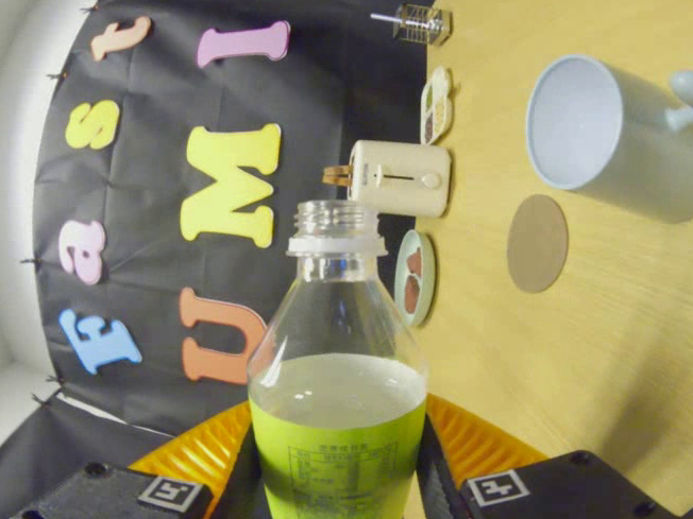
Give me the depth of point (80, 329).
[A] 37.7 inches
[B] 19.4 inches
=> [A] 37.7 inches
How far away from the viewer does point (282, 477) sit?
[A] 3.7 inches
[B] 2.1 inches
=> [A] 3.7 inches
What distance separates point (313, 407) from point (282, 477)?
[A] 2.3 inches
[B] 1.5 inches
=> [B] 1.5 inches
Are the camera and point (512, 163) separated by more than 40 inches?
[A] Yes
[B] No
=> [B] No
